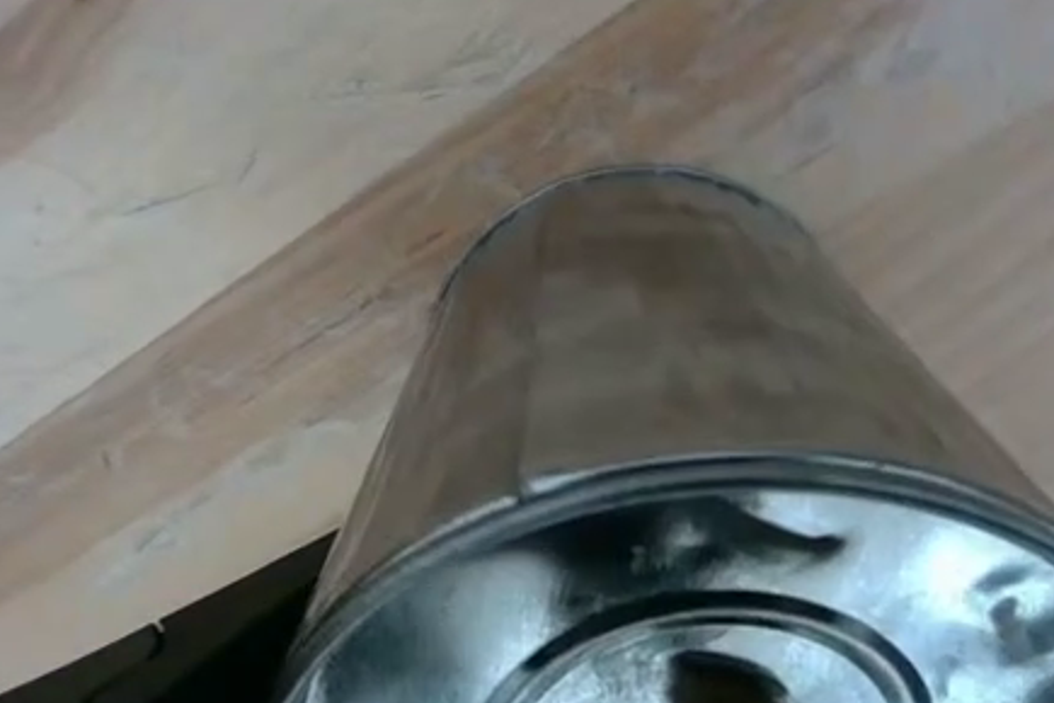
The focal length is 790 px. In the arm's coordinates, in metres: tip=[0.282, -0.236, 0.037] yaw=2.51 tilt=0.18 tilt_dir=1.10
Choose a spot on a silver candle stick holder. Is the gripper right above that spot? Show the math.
Silver candle stick holder: pixel (720, 568)
Where the gripper would land: (629, 400)
Offset right in the image ≈ 0.000 m
Offset up in the image ≈ 0.030 m, after correcting for the viewing angle (in raw pixels, the point is below the landing spot)
Image right, in the arm's axes = (cos(yaw), sin(yaw)) = (cos(2.51), sin(2.51)) = (-0.807, 0.590)
Image up, in the arm's axes = (-sin(yaw), cos(yaw)) = (-0.590, -0.807)
Move = offset right × image right + offset up × image up = 0.000 × (-0.807, 0.590) + 0.030 × (-0.590, -0.807) = (-0.018, -0.024) m
Target = tip + move = (0.282, -0.236) + (-0.018, -0.024) = (0.264, -0.260) m
Distance to move = √((-0.018)² + (-0.024)²) = 0.030 m
Lined up (within 0.02 m)? 0.030 ≥ 0.02, so no
